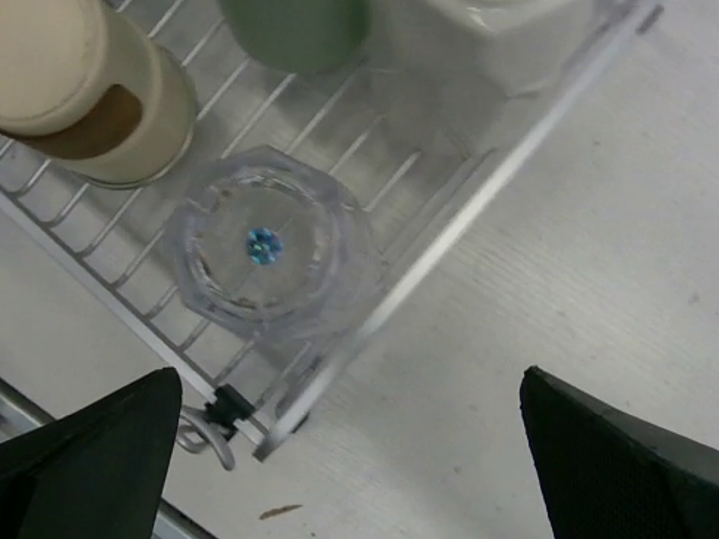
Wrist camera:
Give me the range from the camera to the spot at pixel (449, 284). Give it in cm. Answer: 32.8
Checking: how far is the spot at pixel (431, 393) from my camera right now in cm? Answer: 32.5
Tell me how far into the scene the spot at pixel (510, 293) sits, measured from the camera. Give it in cm. Answer: 32.6
What is the distance between the camera and the spot at pixel (676, 164) in cm? Answer: 32.3
